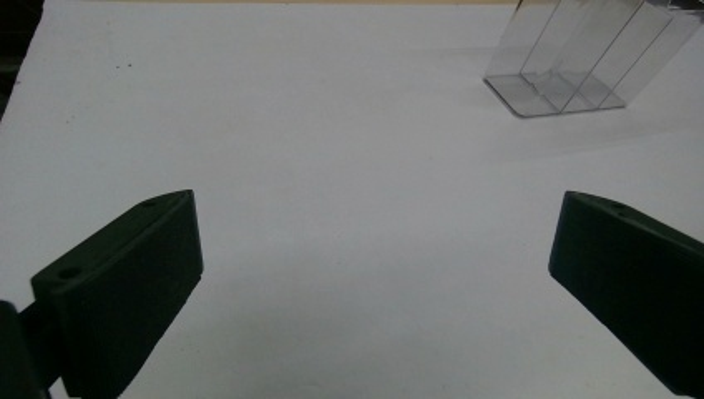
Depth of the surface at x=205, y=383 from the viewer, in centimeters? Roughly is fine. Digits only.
14

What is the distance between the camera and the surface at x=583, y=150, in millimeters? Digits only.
281

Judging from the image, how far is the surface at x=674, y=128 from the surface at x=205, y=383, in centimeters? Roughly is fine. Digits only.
41

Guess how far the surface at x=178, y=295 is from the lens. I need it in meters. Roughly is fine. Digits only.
0.08

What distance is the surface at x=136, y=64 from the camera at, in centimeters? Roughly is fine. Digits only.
26

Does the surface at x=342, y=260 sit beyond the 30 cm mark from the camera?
No

